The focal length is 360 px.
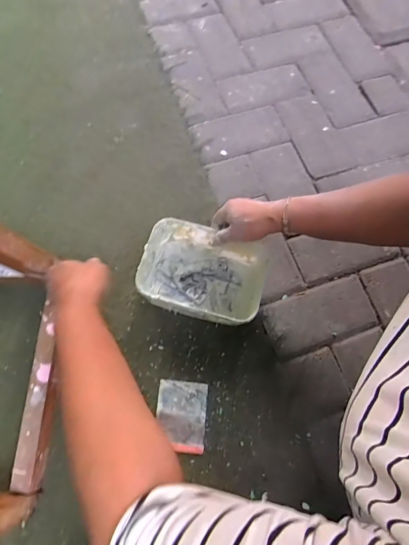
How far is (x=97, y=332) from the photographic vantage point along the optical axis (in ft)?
1.15

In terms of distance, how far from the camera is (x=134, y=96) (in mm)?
793

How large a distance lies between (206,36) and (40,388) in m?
0.88

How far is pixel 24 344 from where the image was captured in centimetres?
60.5

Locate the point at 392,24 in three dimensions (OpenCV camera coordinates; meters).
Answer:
(0.484, -0.639, 0.925)

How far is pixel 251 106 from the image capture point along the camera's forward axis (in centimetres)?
81.7

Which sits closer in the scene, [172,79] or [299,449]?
[299,449]

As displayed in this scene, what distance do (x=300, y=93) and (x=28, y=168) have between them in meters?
0.63

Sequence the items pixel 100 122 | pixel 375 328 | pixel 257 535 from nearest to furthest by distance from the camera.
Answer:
1. pixel 257 535
2. pixel 375 328
3. pixel 100 122

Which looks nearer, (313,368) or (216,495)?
(216,495)

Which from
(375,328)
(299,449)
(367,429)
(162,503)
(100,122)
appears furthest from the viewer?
(100,122)

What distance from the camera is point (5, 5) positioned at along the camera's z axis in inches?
35.42

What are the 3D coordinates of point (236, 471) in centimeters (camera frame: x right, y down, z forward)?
(5.0, 31.3, 56.5)

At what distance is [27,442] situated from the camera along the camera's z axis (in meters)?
0.51

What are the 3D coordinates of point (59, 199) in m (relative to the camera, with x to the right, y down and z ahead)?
(-0.276, -0.139, 0.685)

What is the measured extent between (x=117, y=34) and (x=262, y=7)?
0.39 meters

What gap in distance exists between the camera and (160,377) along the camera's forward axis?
0.59 metres

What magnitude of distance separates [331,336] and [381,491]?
0.44 meters

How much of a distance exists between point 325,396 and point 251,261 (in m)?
0.27

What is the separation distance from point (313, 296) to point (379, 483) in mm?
456

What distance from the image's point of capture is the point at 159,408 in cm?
57.8

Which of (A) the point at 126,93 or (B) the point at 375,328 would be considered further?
(A) the point at 126,93

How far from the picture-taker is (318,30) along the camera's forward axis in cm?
92.5
